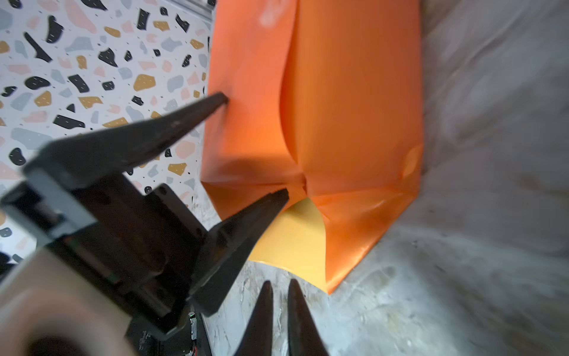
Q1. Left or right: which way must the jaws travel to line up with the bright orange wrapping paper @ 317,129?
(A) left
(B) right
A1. B

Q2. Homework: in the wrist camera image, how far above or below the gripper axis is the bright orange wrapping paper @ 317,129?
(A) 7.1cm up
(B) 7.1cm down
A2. A

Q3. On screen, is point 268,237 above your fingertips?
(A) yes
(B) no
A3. A

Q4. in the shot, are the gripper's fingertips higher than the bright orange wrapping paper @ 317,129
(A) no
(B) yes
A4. A

